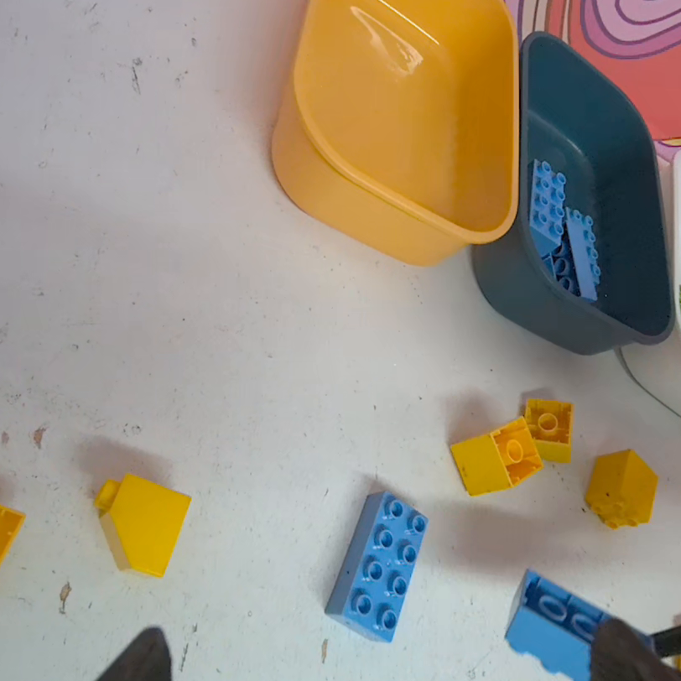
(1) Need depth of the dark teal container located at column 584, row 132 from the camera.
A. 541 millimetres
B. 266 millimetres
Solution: A
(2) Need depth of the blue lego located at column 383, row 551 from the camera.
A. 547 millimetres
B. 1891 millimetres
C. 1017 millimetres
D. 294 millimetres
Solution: D
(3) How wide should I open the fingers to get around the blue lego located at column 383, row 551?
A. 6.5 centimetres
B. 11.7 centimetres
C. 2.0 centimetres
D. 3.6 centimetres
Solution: D
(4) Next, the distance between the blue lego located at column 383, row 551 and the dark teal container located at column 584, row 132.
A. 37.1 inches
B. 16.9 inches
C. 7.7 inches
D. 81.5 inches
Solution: B
